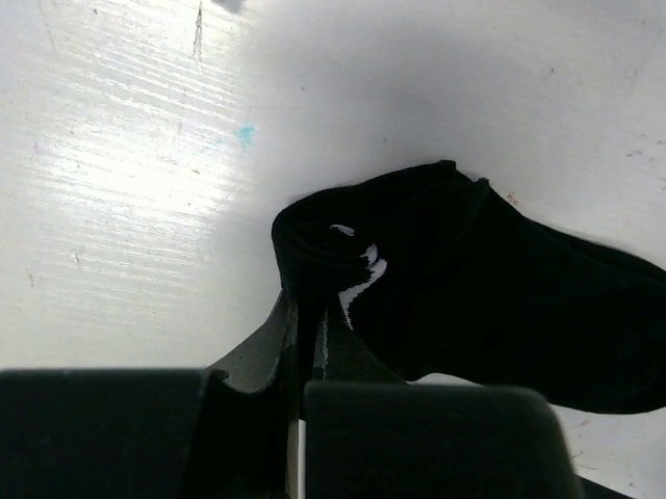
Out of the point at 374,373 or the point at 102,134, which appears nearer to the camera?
the point at 374,373

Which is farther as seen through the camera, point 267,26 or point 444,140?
point 444,140

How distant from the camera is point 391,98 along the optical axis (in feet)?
0.46

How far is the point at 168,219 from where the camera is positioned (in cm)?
15.1

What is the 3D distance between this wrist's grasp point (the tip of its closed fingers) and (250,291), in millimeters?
33

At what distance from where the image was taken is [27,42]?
0.12 meters

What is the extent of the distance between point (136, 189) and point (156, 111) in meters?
0.03

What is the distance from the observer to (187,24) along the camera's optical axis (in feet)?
0.41

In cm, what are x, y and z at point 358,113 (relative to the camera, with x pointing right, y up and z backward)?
(0.9, 4.8, -14.0)

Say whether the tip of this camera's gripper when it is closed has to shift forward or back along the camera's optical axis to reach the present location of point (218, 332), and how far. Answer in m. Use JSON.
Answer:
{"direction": "forward", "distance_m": 0.026}

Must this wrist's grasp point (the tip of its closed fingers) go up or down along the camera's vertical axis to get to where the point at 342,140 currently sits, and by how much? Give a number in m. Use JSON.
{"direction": "up", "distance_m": 0.057}

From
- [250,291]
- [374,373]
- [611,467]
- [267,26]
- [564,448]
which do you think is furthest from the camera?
[611,467]

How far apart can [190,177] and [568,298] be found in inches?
6.41

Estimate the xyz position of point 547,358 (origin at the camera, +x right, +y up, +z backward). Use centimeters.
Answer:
(10.1, -5.0, -18.9)

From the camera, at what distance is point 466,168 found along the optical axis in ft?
0.50

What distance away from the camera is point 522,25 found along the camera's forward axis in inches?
5.20

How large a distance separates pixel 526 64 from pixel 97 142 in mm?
148

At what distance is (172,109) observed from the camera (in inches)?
5.28

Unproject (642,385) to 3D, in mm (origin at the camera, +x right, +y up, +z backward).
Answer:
(158, -67, -204)

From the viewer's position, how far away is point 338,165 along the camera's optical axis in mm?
148

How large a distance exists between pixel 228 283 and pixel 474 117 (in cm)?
11.2

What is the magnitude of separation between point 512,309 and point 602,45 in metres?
0.10

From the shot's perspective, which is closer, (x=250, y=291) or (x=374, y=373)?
(x=374, y=373)

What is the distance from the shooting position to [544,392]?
20.0 centimetres

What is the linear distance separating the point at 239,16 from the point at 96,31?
0.143ft

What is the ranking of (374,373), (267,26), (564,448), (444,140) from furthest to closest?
1. (444,140)
2. (267,26)
3. (374,373)
4. (564,448)

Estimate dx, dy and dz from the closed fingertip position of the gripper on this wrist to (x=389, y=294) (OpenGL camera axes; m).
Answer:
(0.028, 0.001, -0.008)
